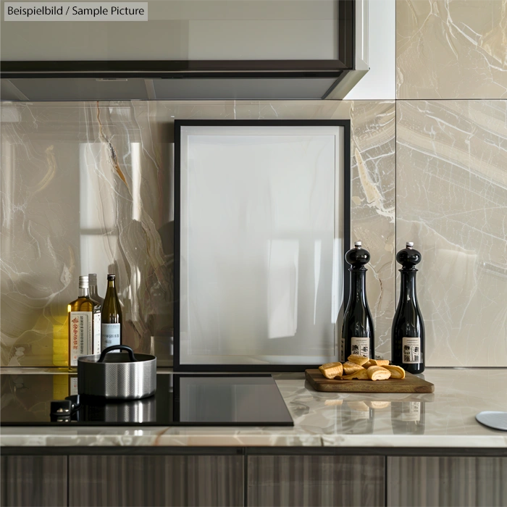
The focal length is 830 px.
Of the two objects, the stainless steel pot and the wooden cutting board, the larger is the wooden cutting board.
Lengthwise, the black pepper mill at [408, 316] comes in at around 1.2ft.
The width of the framed blank poster at [258, 244] is 1.7ft.
The olive oil bottle at [80, 324] is roughly 0.2ft across.
The actual length of the black picture frame is close to 2.5ft.
